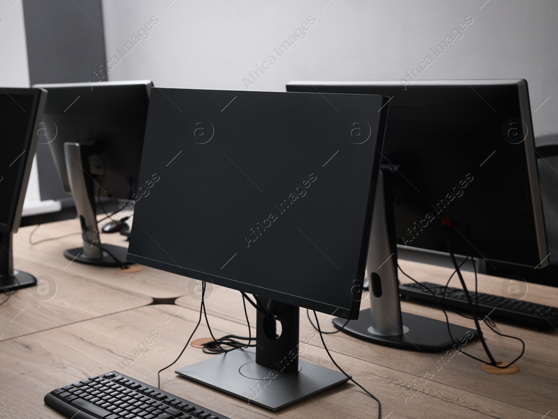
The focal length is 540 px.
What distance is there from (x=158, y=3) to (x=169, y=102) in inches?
107

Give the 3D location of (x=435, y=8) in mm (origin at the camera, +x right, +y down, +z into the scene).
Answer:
(697, -899, 2396)

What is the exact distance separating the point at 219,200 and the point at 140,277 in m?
0.81

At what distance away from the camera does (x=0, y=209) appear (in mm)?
1435

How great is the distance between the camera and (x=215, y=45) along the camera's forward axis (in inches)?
128

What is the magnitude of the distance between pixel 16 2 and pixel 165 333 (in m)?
2.72

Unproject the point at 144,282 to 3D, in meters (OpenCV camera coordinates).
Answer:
(-0.40, 0.22, 1.60)

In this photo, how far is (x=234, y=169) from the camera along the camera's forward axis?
934 millimetres

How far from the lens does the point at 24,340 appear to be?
1.16 m

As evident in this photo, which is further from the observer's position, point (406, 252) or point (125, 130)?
point (406, 252)

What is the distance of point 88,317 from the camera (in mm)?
1294

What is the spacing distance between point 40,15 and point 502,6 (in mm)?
2553

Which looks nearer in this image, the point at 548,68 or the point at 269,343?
the point at 269,343

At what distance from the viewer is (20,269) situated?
1.71 metres

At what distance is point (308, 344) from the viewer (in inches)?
45.2

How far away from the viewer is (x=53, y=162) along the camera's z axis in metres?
3.37

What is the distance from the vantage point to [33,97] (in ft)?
4.60

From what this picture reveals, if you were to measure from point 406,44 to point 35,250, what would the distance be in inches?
72.1

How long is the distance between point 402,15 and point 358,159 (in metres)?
1.96

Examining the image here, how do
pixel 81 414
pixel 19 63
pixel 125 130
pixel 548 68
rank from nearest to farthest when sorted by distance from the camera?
1. pixel 81 414
2. pixel 125 130
3. pixel 548 68
4. pixel 19 63

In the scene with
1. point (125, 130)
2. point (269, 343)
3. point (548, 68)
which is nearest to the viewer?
point (269, 343)

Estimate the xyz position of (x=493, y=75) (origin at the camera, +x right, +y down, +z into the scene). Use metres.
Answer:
(0.92, -0.57, 2.29)

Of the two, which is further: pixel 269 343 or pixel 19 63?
pixel 19 63
